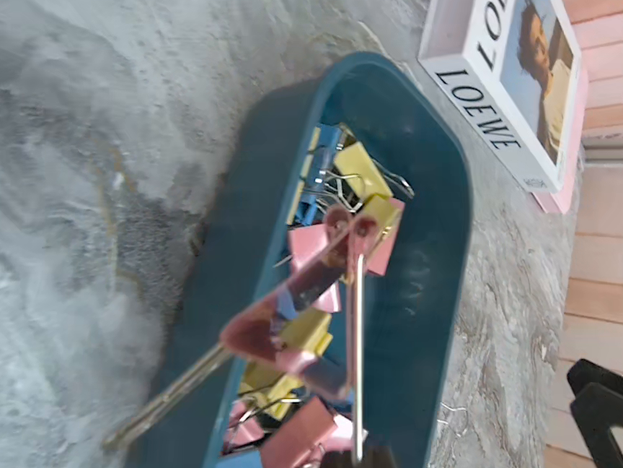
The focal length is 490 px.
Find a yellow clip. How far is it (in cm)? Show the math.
Position in the image: (355, 166)
Edges: (344, 148), (374, 195)
Span in the image = √((374 − 344)² + (195 − 148)²) = 56 px
True span ≈ 3.4 cm
Depth = focal length × true span / span in the image = 490 × 3.4 / 56 = 29.8 cm
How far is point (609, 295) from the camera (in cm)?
74.7
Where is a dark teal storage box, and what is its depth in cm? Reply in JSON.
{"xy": [365, 97], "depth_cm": 26.9}
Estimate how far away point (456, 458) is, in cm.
45.5
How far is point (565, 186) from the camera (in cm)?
60.0
